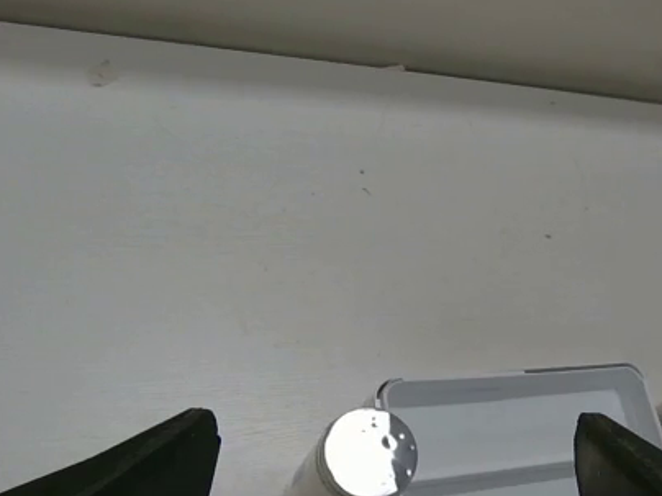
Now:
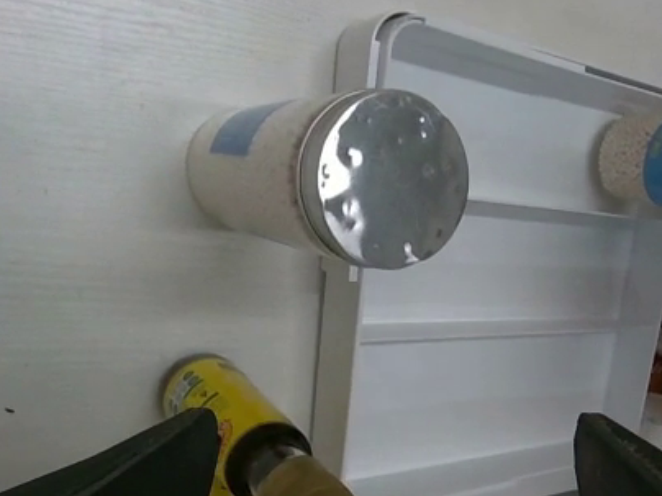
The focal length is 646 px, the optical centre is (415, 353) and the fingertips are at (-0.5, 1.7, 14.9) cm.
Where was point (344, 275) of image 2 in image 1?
out of view
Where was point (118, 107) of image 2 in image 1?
[241, 482]
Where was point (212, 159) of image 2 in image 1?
[292, 491]
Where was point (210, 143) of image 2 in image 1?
[291, 483]
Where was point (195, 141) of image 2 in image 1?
[286, 487]
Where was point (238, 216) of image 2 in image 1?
out of view
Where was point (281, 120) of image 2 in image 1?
[312, 447]
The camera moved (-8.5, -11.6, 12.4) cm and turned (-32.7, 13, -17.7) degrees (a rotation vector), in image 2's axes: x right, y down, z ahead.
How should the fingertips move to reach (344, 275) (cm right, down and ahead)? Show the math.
Same point in image 1: out of view, so can't triangulate
Depth ≈ 33.4 cm
Right of the camera = (x − centre x) × depth / focal length = (344 − 415) × 33.4 / 646 = -3.7 cm
Down from the camera = (y − centre y) × depth / focal length = (275 − 353) × 33.4 / 646 = -4.0 cm
Offset = (right, down, depth) − fingertips = (-3.7, -4.0, 33.4) − (-0.5, 1.7, 14.9) = (-3.2, -5.7, 18.5) cm
Would the fingertips close on that exact spot? no
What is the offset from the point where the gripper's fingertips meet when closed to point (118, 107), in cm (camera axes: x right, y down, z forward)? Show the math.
Same point in image 1: (241, 482)
Lens distortion: small
With the camera's turn undone = (241, 482) rotated by (32.7, -13, 17.7) degrees = (72, -3)
Shift in y = -3 − 107 = -110 px
Pixels from centre = -3 − 353 = -356 px
Depth = (focal length × move down − pixels from centre × move ahead) / shift = (646 × (-11.6) − (-356) × 12.4) / (-110) = (-7493.6 − (-4414.4)) / (-110) = -3079.2 / (-110) = 28.0 cm
Right of the camera ≈ -13.0 cm
Down from the camera ≈ -10.8 cm
Offset = (right, down, depth) − fingertips = (-13.0, -10.8, 28.0) − (-0.5, 1.7, 14.9) = (-12.5, -12.5, 13.1) cm
Would the fingertips close on that exact spot? no
